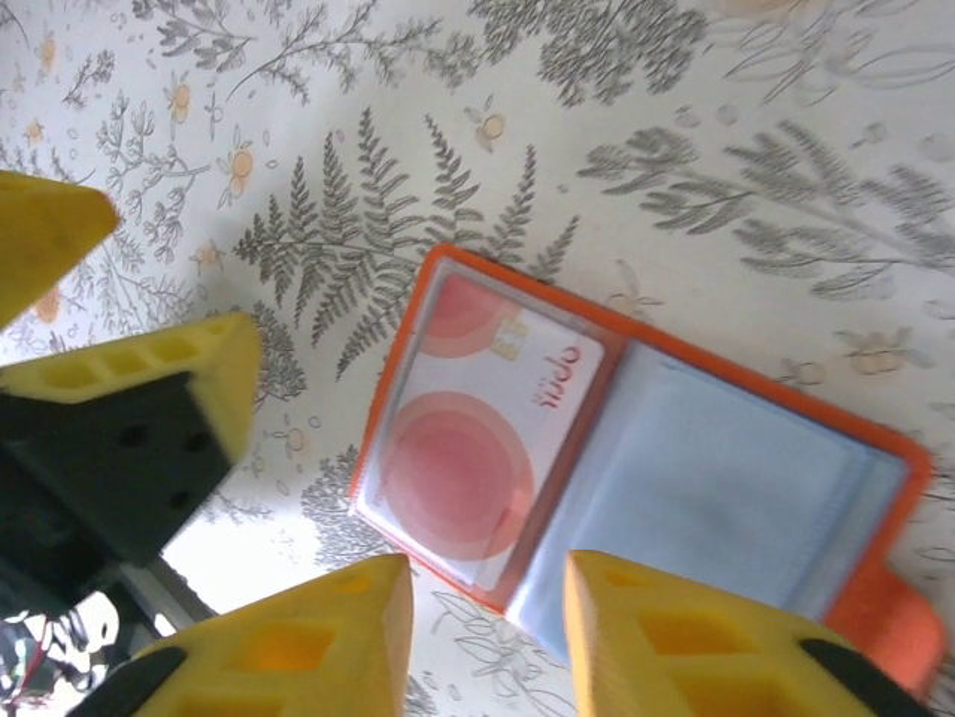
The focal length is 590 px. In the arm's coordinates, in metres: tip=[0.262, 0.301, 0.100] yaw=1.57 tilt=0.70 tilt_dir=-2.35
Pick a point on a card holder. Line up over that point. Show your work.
Card holder: at (545, 426)
Going straight down, the gripper lands at: (630, 492)
Error right in the image ≈ -0.024 m
Error up in the image ≈ 0.018 m
Image right, in the arm's axes = (cos(yaw), sin(yaw)) = (cos(1.57), sin(1.57)) = (0.001, 1.000)
Image up, in the arm's axes = (-sin(yaw), cos(yaw)) = (-1.000, 0.001)
Move = error right * image right + error up * image up = -0.024 * (0.001, 1.000) + 0.018 * (-1.000, 0.001) = (-0.018, -0.024) m
Target = tip + move = (0.262, 0.301) + (-0.018, -0.024) = (0.244, 0.277) m
Length of the move = sqrt((-0.018)^2 + (-0.024)^2) = 0.030 m
Lined up already (within 0.02 m)? 0.030 >= 0.02, so no
